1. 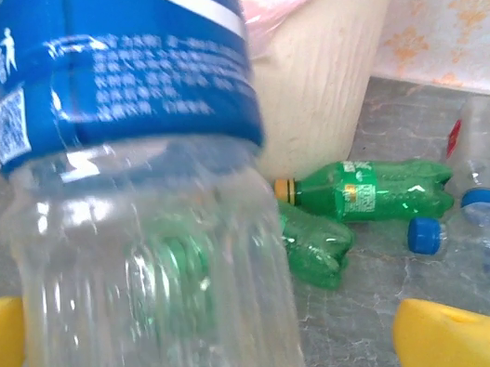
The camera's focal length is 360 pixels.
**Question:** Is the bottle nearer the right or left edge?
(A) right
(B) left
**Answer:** (A)

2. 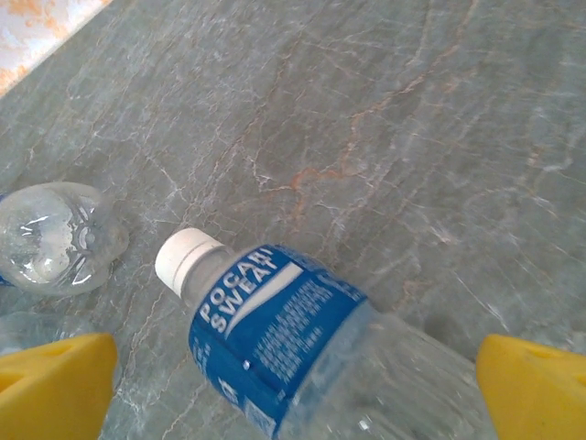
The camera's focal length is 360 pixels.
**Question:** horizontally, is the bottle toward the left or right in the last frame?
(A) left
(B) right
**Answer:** (A)

